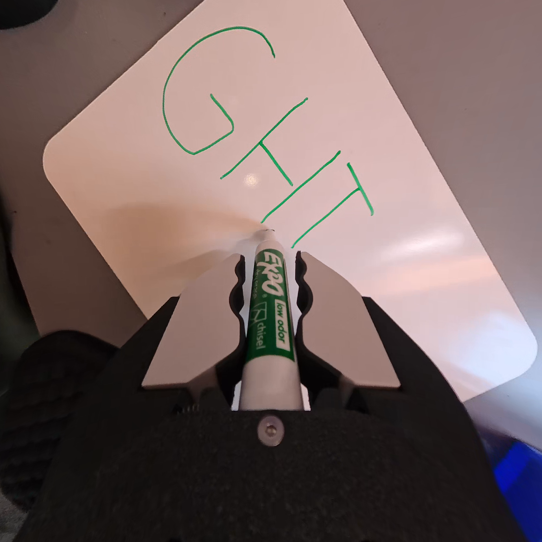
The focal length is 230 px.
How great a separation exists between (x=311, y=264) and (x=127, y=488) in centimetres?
9.7

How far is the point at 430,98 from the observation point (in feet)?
0.468

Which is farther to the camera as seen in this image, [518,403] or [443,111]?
[518,403]

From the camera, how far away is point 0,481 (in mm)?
195

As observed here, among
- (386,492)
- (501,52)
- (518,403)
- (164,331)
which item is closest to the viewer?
(386,492)

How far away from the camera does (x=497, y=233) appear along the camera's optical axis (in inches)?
5.89

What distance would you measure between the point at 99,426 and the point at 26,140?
0.226 m

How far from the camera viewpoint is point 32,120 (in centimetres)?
16.6

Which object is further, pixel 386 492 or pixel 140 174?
pixel 140 174

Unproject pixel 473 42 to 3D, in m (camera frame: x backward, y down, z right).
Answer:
(-0.137, -0.137, 0.122)

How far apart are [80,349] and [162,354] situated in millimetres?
156

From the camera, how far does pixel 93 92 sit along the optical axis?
16.0 cm

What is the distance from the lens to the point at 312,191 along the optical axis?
0.156 m

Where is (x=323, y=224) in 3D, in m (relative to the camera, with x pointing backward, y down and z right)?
(-0.158, -0.032, 0.036)

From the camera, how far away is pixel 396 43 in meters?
0.140

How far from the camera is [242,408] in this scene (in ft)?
0.204

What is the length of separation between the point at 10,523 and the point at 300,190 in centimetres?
225.2
